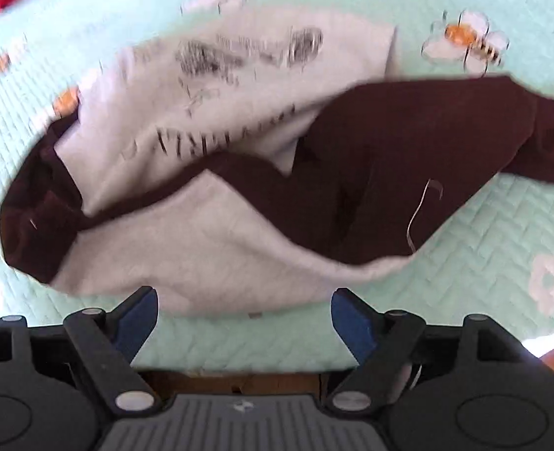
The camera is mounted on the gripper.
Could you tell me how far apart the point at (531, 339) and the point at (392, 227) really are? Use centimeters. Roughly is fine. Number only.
16
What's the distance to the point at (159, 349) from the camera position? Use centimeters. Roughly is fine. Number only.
30
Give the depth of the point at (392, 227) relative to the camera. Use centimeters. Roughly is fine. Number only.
25
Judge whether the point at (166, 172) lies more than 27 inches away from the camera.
nope
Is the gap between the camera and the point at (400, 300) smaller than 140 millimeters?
nope
